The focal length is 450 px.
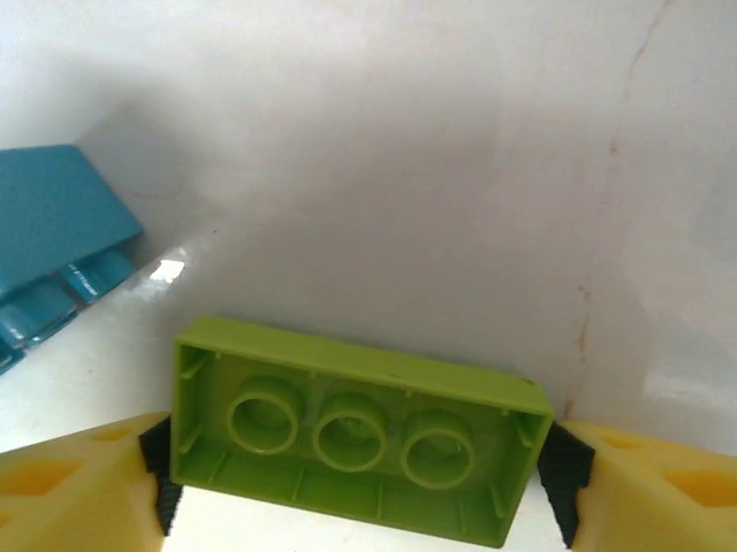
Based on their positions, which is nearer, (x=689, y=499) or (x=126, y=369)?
(x=689, y=499)

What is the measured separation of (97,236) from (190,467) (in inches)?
1.78

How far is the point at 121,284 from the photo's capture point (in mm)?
86

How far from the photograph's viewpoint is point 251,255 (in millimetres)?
82

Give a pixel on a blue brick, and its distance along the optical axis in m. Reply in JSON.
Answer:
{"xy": [52, 247], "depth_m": 0.065}

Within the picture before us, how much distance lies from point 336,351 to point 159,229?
0.039 meters

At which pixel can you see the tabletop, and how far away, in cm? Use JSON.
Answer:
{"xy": [403, 173], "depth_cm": 7.6}

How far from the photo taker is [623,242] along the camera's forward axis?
77 mm

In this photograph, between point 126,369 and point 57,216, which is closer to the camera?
point 57,216

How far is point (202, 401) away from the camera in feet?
0.280

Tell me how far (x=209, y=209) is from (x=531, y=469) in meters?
0.072

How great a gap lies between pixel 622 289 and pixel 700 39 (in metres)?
0.040

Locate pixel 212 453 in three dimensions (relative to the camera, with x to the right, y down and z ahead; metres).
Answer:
(-0.030, 0.034, 0.087)

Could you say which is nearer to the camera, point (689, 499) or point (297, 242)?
point (689, 499)

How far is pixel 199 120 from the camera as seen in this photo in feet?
0.247

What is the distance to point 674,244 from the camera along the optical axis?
0.076 metres

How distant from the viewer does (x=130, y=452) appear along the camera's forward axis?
7.5 cm

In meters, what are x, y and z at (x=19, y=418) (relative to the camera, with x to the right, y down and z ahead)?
(-0.077, 0.032, 0.100)

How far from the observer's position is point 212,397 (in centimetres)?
8.5

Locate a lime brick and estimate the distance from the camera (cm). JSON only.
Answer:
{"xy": [357, 444], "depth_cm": 8.5}
